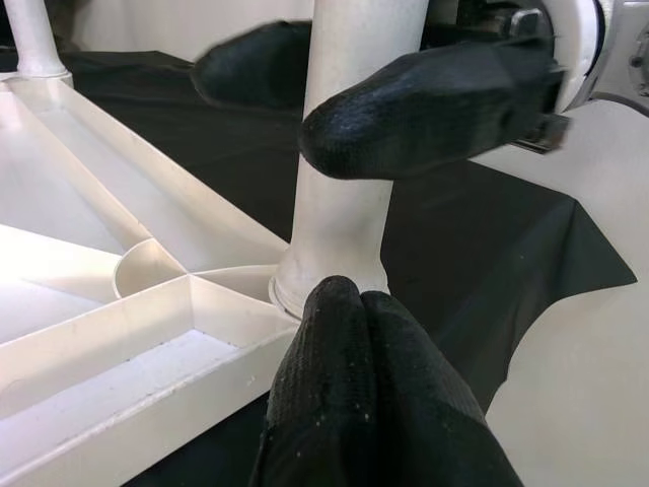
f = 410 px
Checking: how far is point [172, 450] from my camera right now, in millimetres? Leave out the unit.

144

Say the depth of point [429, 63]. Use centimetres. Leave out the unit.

8.8

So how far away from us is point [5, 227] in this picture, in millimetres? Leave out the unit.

191

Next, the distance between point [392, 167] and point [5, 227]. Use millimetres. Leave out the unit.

195

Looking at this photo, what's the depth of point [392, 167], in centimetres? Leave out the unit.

8.8

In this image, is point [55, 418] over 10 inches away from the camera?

no

